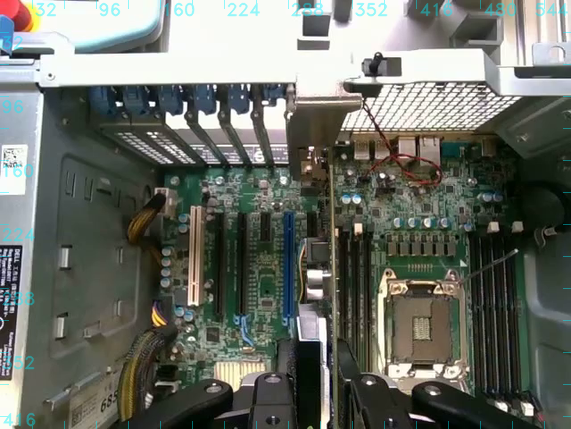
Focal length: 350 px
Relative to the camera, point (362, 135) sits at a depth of thirty centimetres.
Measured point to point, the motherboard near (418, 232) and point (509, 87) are fifteen centimetres apart.
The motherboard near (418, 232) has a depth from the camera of thirty-one centimetres.
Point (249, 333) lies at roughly thirty-one centimetres from the camera.
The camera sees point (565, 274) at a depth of twenty-six centimetres.
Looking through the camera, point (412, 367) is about thirty centimetres away.
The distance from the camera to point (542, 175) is twenty-eight centimetres.
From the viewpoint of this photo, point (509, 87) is eighteen centimetres away.
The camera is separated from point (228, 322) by thirty-one centimetres.
